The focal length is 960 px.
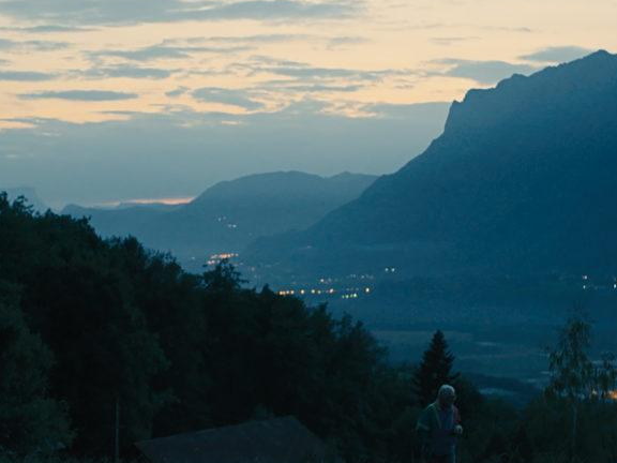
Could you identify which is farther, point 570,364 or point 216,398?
point 216,398

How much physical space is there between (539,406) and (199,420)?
58.5 feet

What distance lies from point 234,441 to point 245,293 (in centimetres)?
2725

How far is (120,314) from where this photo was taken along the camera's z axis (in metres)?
39.2

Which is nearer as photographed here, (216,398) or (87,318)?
(87,318)

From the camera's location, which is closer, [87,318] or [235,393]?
[87,318]

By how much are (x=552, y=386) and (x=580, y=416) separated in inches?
137

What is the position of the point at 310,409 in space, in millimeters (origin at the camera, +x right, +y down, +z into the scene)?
(98, 10033, 53676)

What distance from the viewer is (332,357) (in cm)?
5721

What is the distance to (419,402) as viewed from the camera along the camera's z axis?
62.9 metres

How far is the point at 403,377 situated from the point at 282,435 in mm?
39378

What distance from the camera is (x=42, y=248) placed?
4270 cm

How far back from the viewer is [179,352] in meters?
48.7

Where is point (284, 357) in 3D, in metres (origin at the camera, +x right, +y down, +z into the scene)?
(-1.36, 7.17, 54.36)

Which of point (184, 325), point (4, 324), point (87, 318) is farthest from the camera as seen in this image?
point (184, 325)

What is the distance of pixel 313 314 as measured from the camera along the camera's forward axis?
195ft

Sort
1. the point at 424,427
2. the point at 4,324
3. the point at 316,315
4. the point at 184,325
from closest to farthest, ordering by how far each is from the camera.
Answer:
the point at 424,427 < the point at 4,324 < the point at 184,325 < the point at 316,315

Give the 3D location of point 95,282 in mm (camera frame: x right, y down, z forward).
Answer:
(-8694, 2095, 39319)

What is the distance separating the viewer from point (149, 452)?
27.9 m

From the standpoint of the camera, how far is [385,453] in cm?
5398

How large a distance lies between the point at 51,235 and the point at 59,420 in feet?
73.0

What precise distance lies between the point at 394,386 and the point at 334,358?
8.02m

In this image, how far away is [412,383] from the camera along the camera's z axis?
221ft
